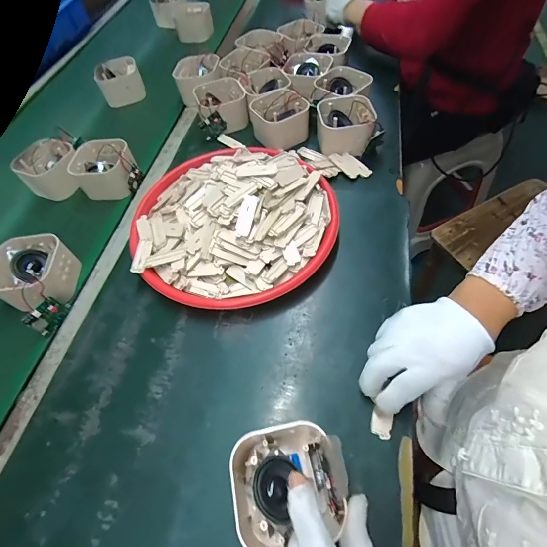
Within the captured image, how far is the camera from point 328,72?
0.638m

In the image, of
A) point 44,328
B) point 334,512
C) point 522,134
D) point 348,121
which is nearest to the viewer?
point 334,512

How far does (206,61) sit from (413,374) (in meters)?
0.704

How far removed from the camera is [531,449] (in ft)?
0.704

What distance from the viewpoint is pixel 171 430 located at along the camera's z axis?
1.172 feet

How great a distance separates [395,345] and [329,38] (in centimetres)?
67.1

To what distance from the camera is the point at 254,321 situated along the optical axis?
419 millimetres

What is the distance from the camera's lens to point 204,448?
0.348 metres

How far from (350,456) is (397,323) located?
0.465 ft

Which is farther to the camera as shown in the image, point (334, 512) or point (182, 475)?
point (182, 475)

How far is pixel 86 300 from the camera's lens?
1.510 ft

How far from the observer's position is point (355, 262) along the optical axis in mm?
453

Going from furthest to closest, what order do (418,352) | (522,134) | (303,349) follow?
1. (522,134)
2. (303,349)
3. (418,352)

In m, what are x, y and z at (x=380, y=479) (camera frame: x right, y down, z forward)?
(0.103, 0.199, 0.321)

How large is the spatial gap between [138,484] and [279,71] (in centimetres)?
67.6

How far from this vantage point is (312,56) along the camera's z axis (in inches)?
26.13

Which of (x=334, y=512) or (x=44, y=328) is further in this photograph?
(x=44, y=328)

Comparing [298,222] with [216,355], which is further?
[298,222]

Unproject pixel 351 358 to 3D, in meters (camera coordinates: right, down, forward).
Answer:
(0.091, 0.099, 0.388)

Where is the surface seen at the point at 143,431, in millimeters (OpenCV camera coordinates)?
(-140, 170, 359)

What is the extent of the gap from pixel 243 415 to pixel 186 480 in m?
0.081

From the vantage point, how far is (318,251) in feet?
1.442

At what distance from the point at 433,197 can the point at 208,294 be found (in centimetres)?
104.3
